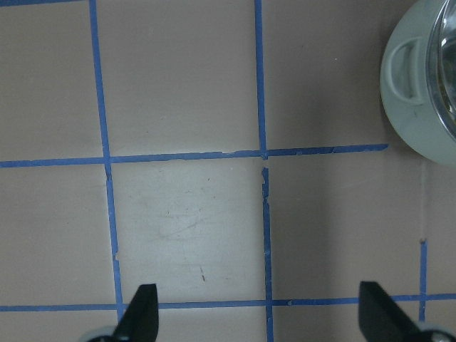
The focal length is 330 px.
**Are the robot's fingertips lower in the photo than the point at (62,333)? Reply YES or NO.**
NO.

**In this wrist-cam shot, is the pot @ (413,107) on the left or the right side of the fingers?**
Should be right.

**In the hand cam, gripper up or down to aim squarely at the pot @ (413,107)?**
Should be up.

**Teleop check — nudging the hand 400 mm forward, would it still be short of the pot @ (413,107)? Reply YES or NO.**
NO

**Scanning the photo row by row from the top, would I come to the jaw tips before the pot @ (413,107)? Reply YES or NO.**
NO.

